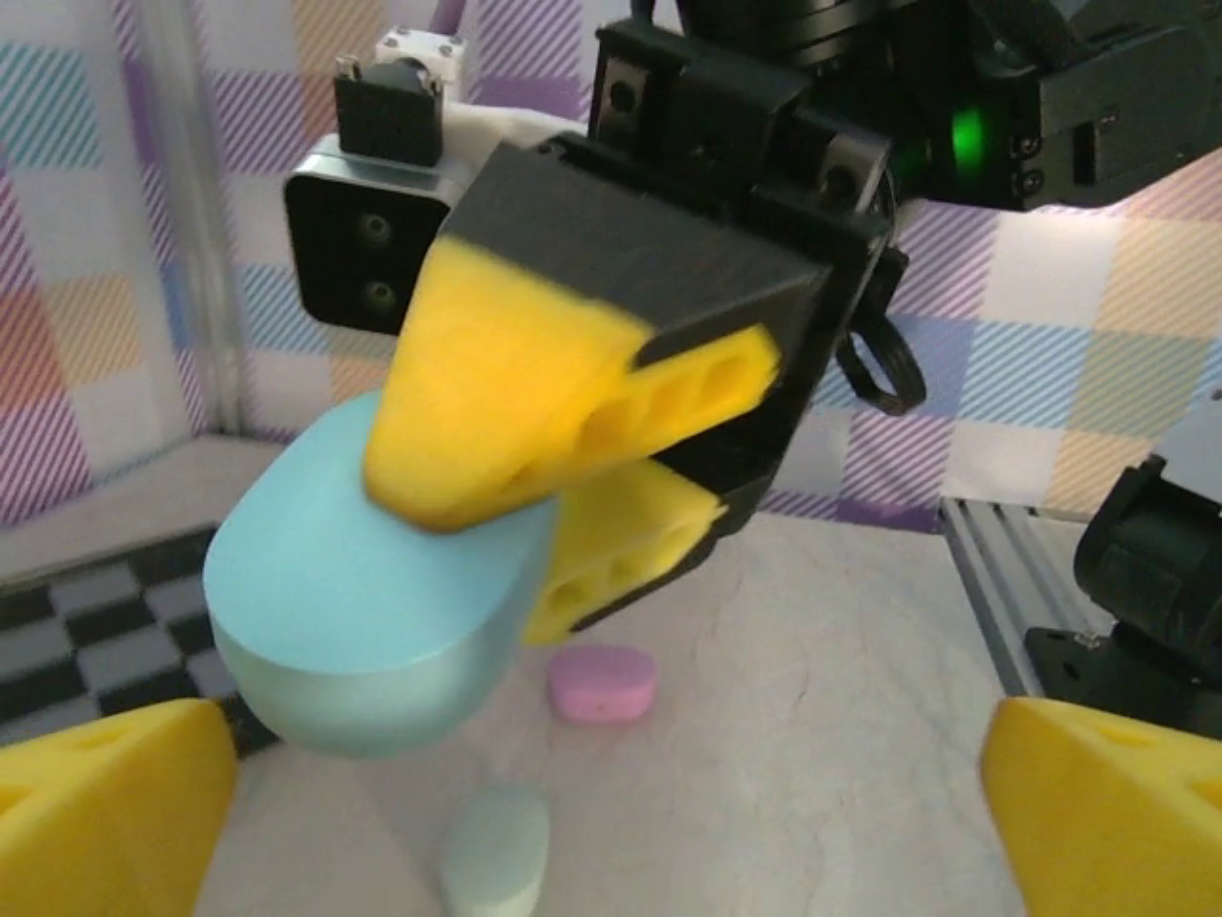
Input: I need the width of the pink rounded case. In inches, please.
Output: 2.3
